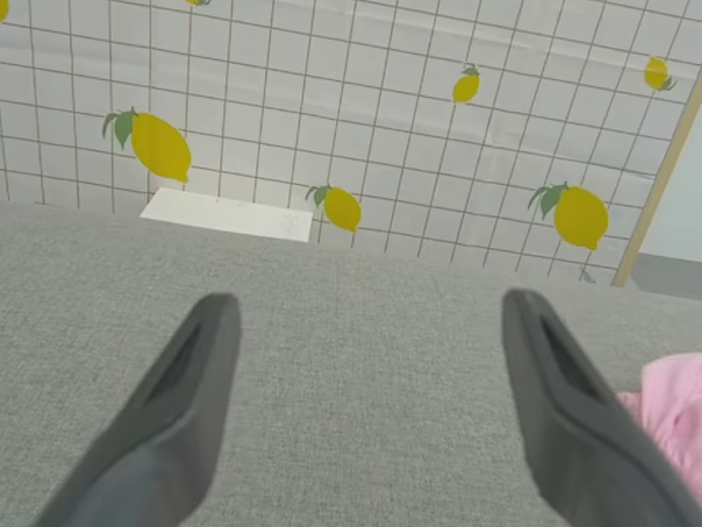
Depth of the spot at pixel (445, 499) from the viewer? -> about 10 in
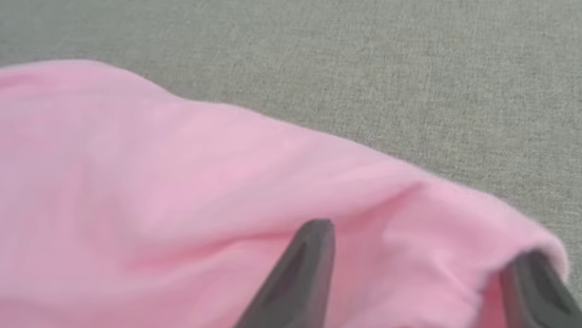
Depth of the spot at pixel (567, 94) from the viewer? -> about 8 in
